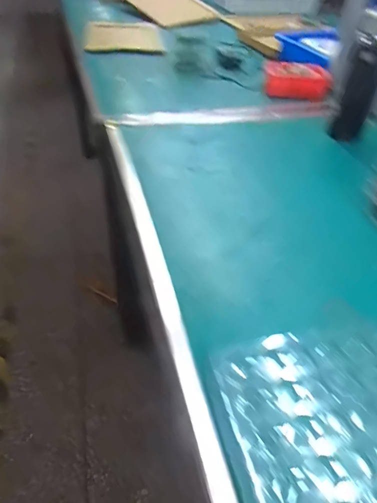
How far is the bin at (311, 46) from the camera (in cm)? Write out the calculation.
Edges: (280, 52), (338, 50)
True size ≈ 17.9 cm
Size in the image = √((338 - 280)² + (52 - 50)²) = 58 px
Focal length ≈ 390 px
Depth = focal length × true size / size in the image = 390 × 17.9 / 58 = 120.4 cm
